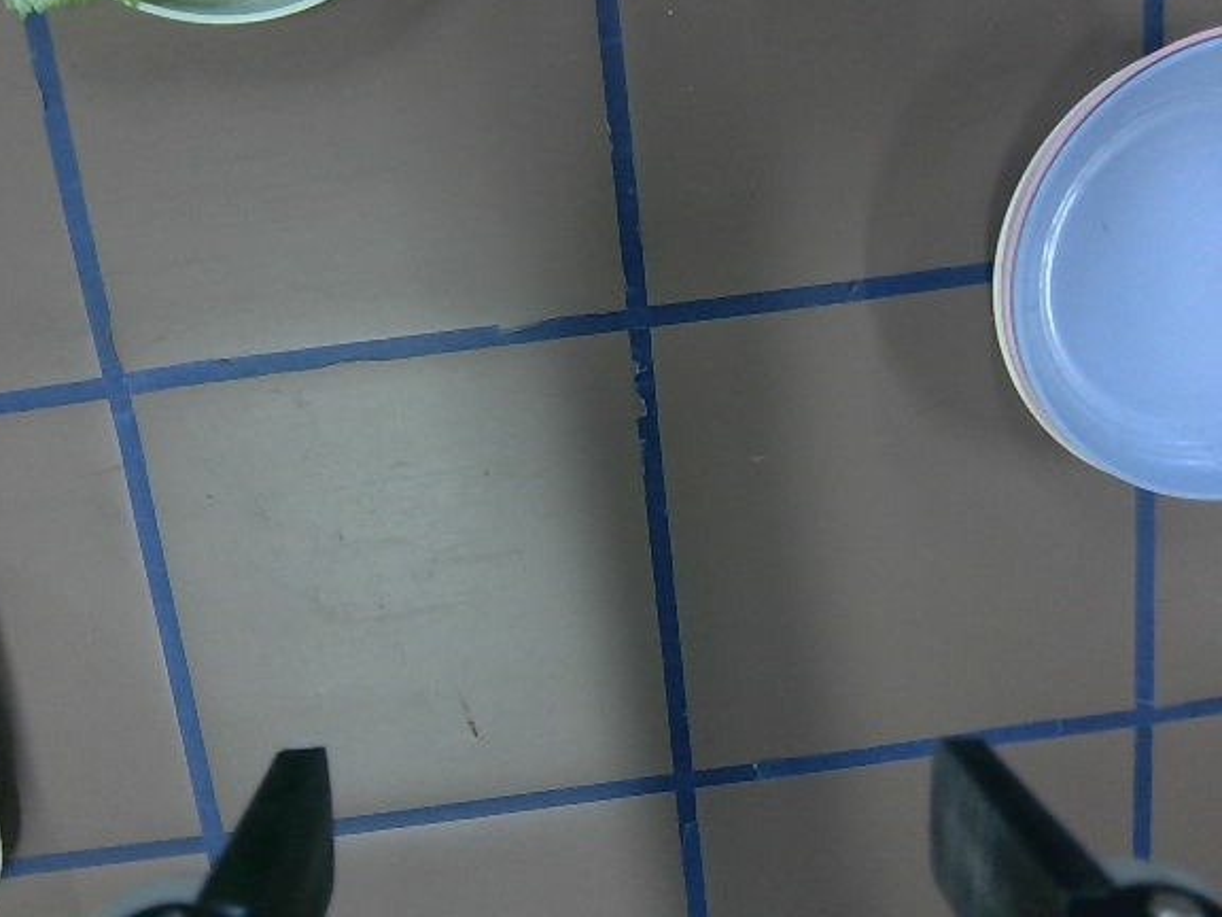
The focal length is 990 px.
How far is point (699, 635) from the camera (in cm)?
50.2
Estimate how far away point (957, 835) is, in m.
0.128
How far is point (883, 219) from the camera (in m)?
0.456
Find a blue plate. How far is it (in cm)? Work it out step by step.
Location: (1110, 253)
Opposite edges: (1108, 88), (1108, 470)
Apparent span = 470 − 88 = 382 px
Actual span ≈ 17.2 cm
Distance = focal length × actual span ÷ apparent span = 990 × 17.2 ÷ 382 = 44.6 cm
